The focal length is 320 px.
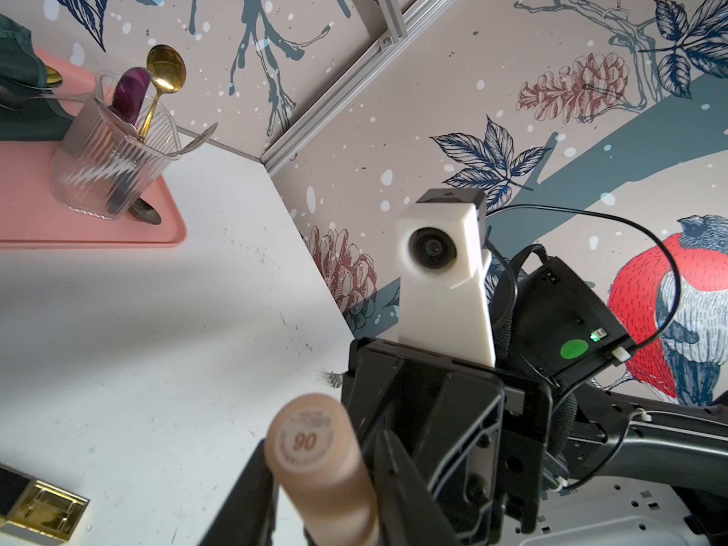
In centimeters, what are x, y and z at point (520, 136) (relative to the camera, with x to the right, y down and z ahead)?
(30.3, -25.4, 66.9)

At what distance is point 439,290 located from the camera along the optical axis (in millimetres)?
161

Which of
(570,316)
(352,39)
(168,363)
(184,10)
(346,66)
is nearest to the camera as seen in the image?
(570,316)

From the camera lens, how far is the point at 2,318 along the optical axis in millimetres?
217

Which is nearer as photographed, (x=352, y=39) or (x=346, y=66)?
(x=352, y=39)

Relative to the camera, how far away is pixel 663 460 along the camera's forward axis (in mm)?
277

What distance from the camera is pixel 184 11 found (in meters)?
0.448

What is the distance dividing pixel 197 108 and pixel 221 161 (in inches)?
4.16

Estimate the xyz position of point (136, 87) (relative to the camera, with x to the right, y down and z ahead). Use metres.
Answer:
(-0.169, -0.129, 0.217)

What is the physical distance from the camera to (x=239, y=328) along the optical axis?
1.418 feet

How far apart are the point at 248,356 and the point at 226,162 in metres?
0.402

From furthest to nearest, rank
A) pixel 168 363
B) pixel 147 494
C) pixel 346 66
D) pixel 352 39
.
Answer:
1. pixel 346 66
2. pixel 352 39
3. pixel 168 363
4. pixel 147 494

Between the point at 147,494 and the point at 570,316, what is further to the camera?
the point at 147,494

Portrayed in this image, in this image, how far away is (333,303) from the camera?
0.725 meters

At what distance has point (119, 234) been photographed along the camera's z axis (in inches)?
13.19

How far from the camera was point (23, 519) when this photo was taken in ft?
0.567

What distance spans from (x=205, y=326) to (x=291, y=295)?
0.707 ft

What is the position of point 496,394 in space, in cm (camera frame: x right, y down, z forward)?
(5.3, 4.7, 14.0)

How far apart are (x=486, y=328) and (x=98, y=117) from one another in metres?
0.353

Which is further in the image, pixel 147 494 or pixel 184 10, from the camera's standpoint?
pixel 184 10

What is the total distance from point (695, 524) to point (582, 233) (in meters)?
0.443

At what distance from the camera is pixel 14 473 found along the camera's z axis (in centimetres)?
17.7

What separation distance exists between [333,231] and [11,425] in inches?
26.22
